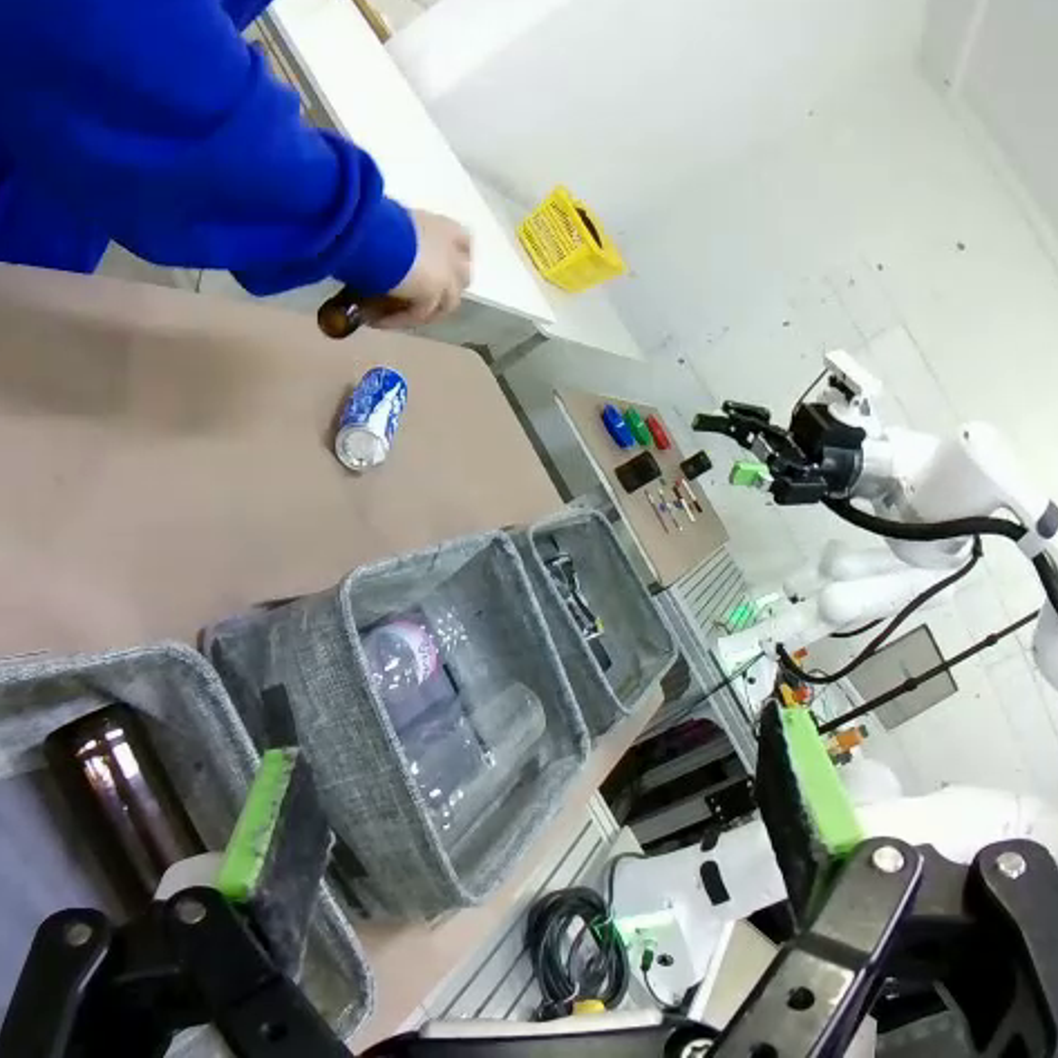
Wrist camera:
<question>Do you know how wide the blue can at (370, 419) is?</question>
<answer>0.2 ft</answer>
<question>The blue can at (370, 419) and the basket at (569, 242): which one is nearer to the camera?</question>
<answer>The blue can</answer>
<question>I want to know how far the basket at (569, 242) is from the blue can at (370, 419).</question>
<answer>5.4 ft</answer>
